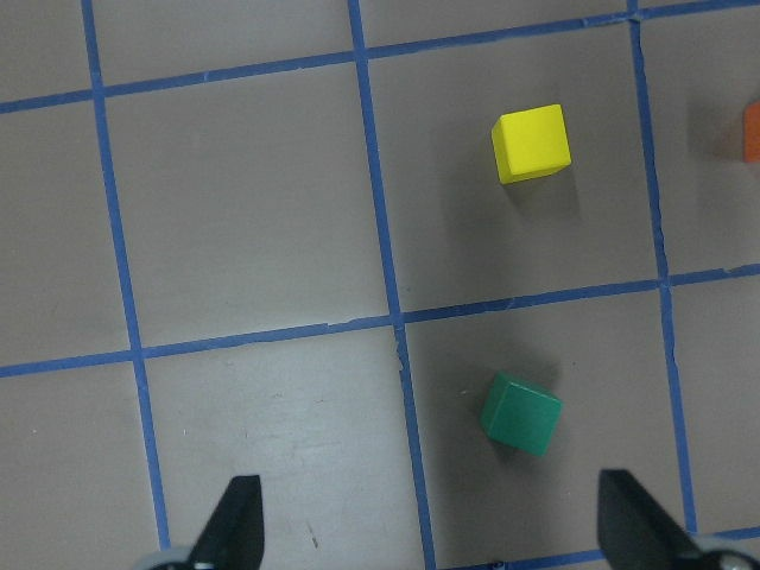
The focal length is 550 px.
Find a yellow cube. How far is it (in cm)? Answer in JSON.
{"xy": [531, 147], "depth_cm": 43.9}
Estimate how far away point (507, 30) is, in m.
0.486
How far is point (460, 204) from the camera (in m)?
0.491
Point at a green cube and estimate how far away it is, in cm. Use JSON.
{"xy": [520, 412], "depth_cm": 44.5}
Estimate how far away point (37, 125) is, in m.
0.495
